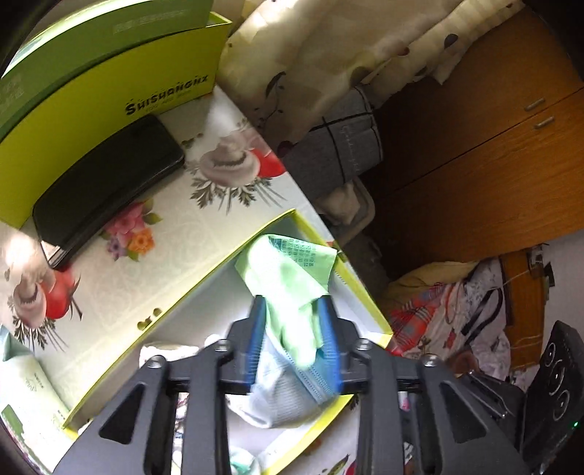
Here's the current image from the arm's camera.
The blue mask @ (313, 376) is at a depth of 0.142 meters.
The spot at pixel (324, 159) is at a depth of 0.463 meters.
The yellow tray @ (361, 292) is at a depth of 0.185 meters.
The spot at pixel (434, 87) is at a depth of 0.448 meters.
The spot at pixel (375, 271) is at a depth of 1.001 meters.
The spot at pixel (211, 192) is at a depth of 0.185 meters.
